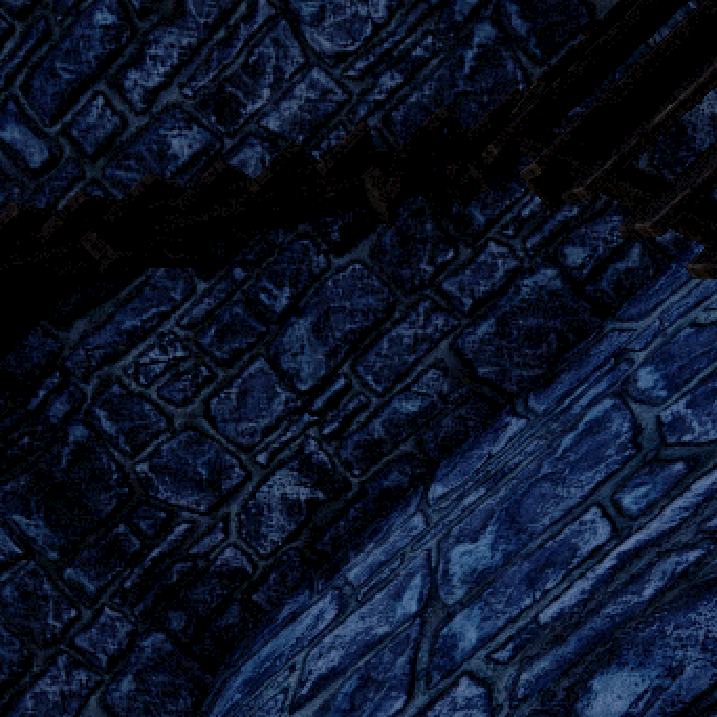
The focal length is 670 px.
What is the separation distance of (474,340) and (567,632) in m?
3.31

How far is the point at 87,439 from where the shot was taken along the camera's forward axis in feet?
19.5

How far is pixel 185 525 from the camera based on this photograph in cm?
601

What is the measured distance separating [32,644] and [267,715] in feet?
5.70

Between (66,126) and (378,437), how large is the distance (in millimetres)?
3553

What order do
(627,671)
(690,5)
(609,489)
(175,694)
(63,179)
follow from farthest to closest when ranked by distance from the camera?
(63,179)
(175,694)
(690,5)
(609,489)
(627,671)

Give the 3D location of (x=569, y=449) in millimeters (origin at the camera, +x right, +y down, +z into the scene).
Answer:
(1287, 566, 3983)

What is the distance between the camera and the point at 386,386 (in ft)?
18.8

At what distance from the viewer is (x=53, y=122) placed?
5.62 meters

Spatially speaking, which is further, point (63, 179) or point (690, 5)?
point (63, 179)

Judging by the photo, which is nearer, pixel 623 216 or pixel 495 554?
pixel 495 554

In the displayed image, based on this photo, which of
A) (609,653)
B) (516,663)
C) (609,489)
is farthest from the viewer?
(609,489)

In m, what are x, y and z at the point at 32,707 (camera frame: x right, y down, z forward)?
(-2.07, 2.24, 4.24)

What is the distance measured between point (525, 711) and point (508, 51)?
476 centimetres

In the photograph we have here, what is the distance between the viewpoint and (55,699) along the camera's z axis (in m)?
4.41

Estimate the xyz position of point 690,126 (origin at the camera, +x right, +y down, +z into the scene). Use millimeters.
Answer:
(2552, -1751, 5132)

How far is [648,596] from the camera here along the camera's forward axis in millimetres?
2377

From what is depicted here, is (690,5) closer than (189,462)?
Yes

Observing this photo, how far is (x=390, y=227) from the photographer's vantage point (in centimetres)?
537

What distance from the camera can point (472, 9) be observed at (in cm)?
532

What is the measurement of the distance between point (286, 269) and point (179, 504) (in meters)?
2.29

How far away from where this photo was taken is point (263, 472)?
5905 millimetres

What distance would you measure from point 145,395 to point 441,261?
2.77 m
